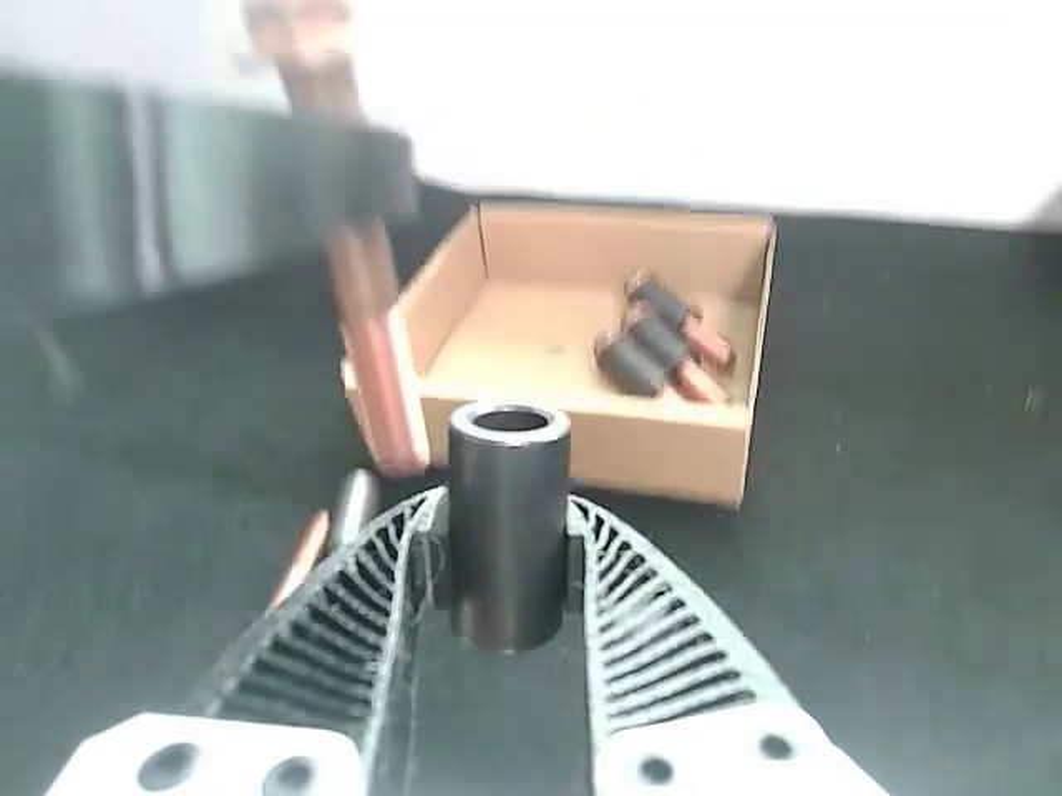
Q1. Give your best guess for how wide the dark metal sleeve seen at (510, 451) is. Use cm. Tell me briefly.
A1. Roughly 1.8 cm.

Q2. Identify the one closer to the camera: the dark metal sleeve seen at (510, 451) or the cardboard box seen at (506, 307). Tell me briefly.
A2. The dark metal sleeve is the nearer one.

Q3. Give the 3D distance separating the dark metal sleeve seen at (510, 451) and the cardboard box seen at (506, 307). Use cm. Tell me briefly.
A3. They're about 29.0 cm apart.

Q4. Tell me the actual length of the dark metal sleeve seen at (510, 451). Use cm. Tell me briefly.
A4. 4.0 cm, roughly.

